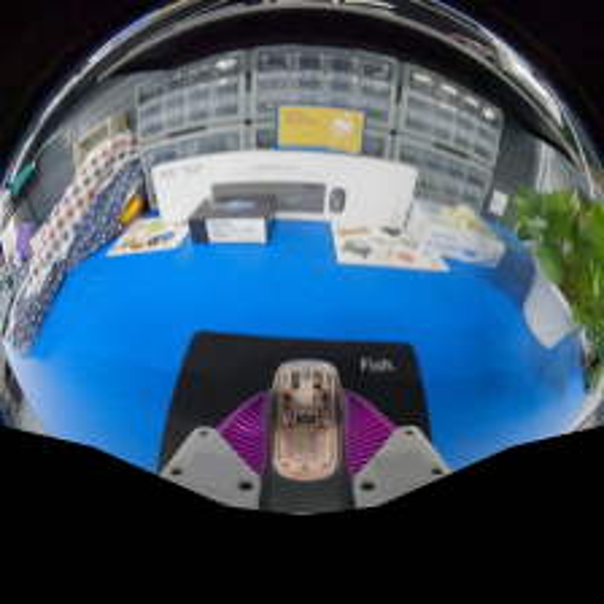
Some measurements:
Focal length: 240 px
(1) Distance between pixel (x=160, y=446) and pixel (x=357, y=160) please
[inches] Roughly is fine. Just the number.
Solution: 20
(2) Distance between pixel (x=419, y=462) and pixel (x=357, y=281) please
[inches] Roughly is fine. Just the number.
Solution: 11
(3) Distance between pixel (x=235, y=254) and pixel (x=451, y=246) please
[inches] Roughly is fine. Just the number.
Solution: 16
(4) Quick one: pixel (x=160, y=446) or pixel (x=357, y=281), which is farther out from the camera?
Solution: pixel (x=357, y=281)
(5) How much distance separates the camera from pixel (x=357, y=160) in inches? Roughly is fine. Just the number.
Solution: 14
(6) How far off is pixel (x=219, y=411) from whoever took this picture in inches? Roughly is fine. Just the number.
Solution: 8
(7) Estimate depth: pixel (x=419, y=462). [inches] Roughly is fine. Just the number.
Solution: 3
